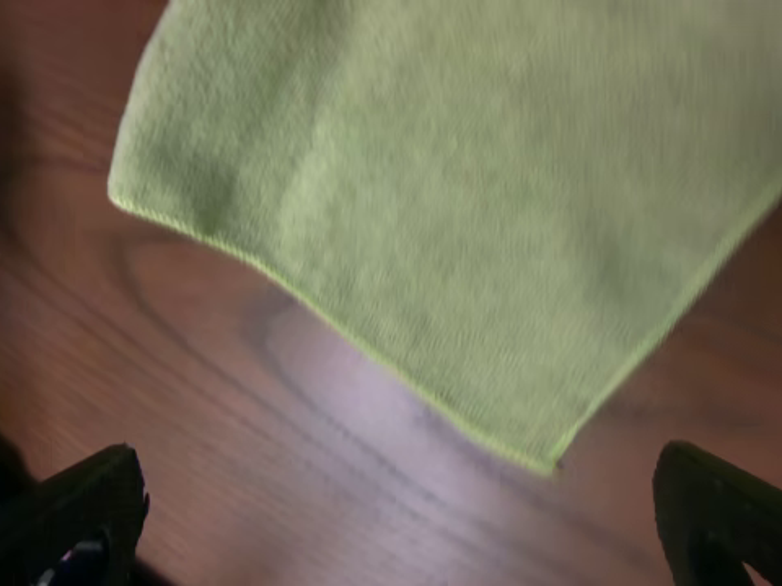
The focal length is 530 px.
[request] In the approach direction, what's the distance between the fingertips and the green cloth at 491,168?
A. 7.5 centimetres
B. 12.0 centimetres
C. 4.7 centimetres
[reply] B.
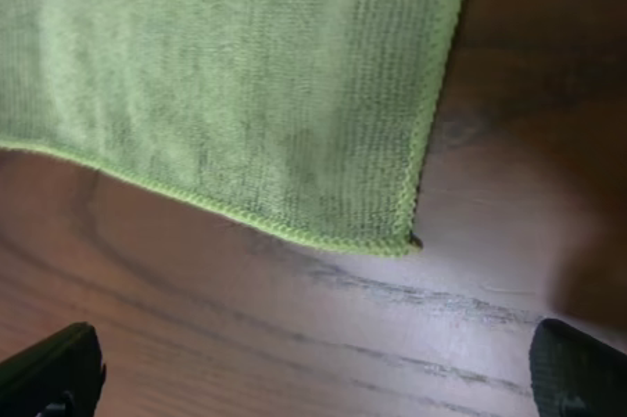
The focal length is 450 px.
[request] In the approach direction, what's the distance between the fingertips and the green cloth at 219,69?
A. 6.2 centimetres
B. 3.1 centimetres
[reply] A.
